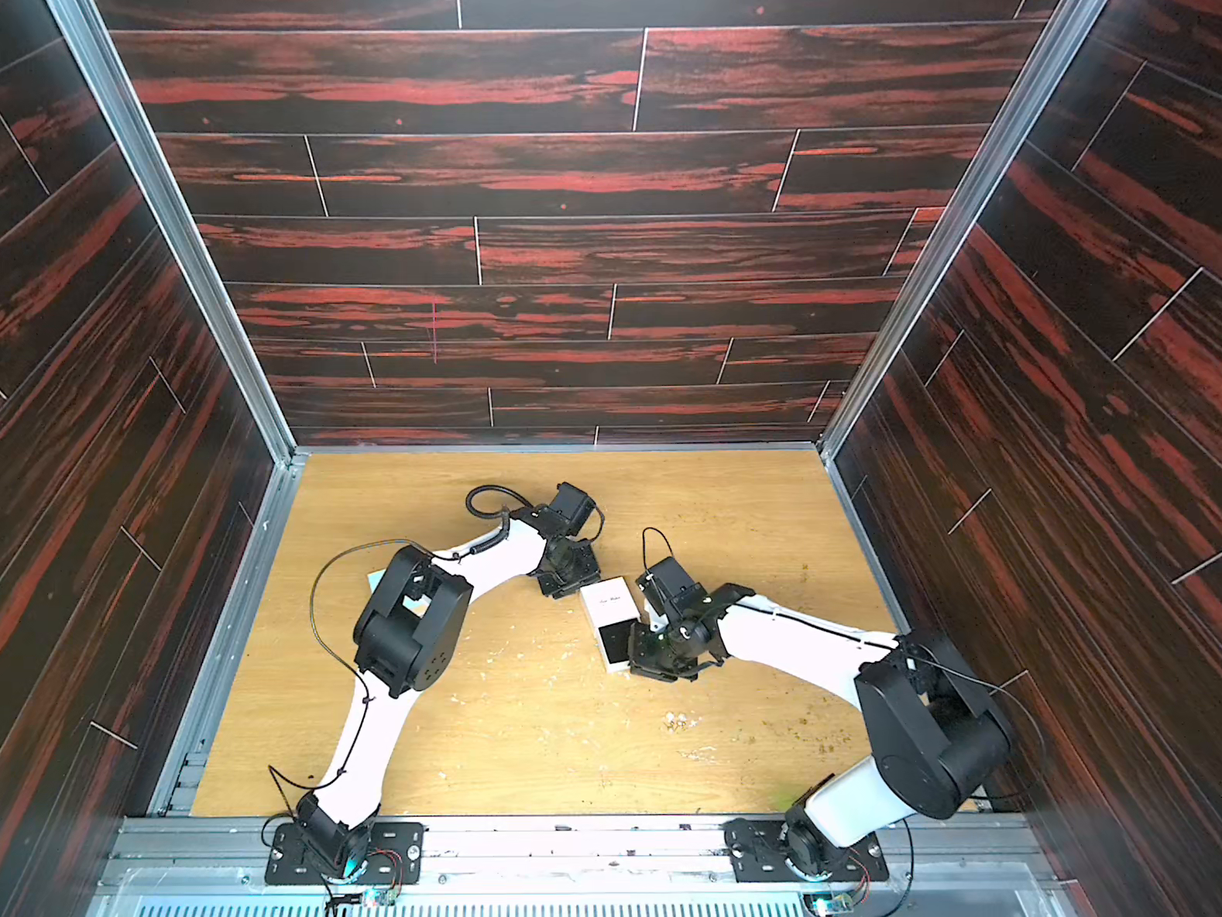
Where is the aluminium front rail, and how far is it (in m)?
(586, 867), 0.749 m
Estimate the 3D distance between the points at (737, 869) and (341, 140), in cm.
111.4
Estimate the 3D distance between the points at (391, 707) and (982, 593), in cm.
85.3
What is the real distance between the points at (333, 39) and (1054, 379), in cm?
99.2
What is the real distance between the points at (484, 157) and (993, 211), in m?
0.73
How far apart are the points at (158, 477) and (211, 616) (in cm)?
28.5
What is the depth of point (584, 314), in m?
0.99
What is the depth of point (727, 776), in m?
0.82
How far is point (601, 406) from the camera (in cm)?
116.3
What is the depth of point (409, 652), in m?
0.57
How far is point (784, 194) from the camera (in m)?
0.84
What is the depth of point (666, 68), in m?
0.72
